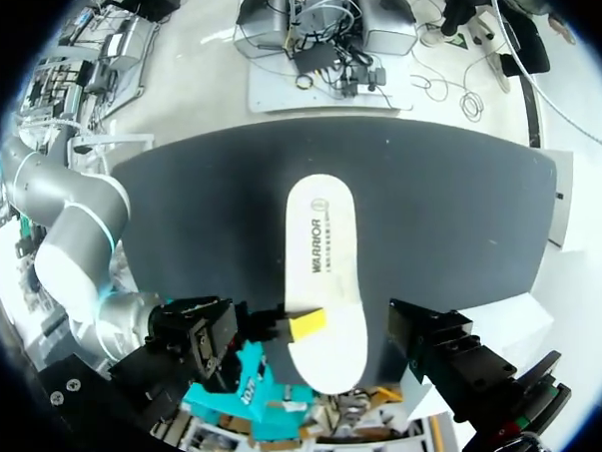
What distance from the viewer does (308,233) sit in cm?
19.7

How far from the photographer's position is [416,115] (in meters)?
0.871

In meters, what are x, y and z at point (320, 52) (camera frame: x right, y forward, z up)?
(0.081, 0.736, 0.813)

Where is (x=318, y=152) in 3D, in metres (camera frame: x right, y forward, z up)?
(0.027, 0.311, 0.114)

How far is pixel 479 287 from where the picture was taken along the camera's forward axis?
1.079 ft

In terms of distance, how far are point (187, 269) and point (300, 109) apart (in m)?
0.895

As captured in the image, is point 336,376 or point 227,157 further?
point 227,157

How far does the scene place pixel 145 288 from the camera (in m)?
0.481

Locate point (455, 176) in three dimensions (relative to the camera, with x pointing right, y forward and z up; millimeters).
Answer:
(261, 282, 87)

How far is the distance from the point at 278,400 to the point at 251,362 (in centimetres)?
100.6

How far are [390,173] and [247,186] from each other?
0.771ft

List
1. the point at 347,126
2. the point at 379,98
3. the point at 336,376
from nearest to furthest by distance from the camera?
the point at 336,376
the point at 347,126
the point at 379,98

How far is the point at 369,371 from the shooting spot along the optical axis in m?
0.444

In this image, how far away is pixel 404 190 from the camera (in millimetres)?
306

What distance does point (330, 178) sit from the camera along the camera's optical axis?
0.199 meters

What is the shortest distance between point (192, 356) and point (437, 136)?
388 mm

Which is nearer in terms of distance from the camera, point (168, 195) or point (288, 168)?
point (288, 168)

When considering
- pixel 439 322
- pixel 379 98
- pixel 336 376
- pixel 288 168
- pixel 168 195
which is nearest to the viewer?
pixel 439 322

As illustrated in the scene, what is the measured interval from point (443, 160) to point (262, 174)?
0.304 meters

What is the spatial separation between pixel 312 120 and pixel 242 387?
19.99 inches

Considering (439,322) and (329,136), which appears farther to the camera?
(329,136)

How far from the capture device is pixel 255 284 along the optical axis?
1.316 feet

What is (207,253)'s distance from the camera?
1.309ft
